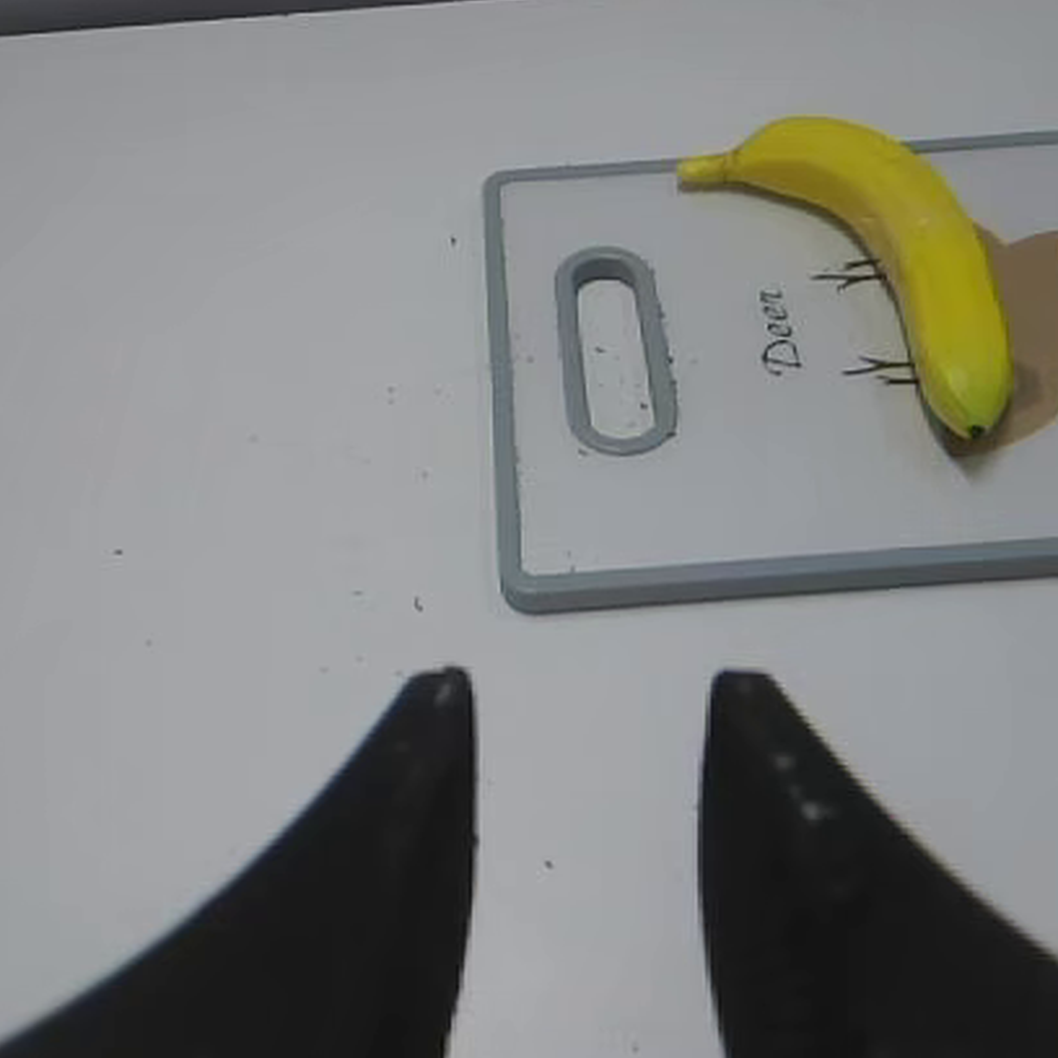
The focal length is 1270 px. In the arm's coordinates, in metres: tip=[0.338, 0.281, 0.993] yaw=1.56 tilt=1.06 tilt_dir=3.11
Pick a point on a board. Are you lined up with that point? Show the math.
Board: pixel (768, 496)
Going straight down, the gripper lands: below the picture
Gap right in the picture ≈ 0.074 m
Gap up in the picture ≈ 0.208 m
Picture right, in the arm's axes = (cos(yaw), sin(yaw)) = (cos(1.56), sin(1.56)) = (0.011, 1.000)
Picture up, in the arm's axes = (-sin(yaw), cos(yaw)) = (-1.000, 0.011)
Move = gap right × picture right + gap up × picture up = 0.074 × (0.011, 1.000) + 0.208 × (-1.000, 0.011) = (-0.207, 0.076) m
New position = tip + move = (0.338, 0.281) + (-0.207, 0.076) = (0.131, 0.357) m
Distance to move = √((-0.207)² + 0.076²) = 0.221 m
Lined up (within 0.02 m)? 0.221 ≥ 0.02, so no
